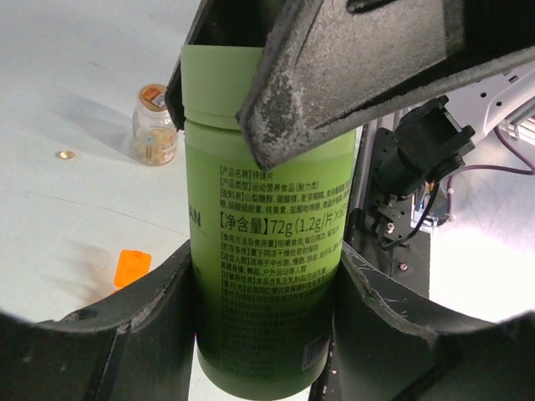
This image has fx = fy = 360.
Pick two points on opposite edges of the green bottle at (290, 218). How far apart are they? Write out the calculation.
Real span ≈ 4.6 cm
Endpoints: (191, 224), (344, 216)
Span in pixels = √((344 - 191)² + (224 - 216)²) = 153 px
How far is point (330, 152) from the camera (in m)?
0.092
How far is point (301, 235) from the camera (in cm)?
9.9
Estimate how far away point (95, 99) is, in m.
0.458
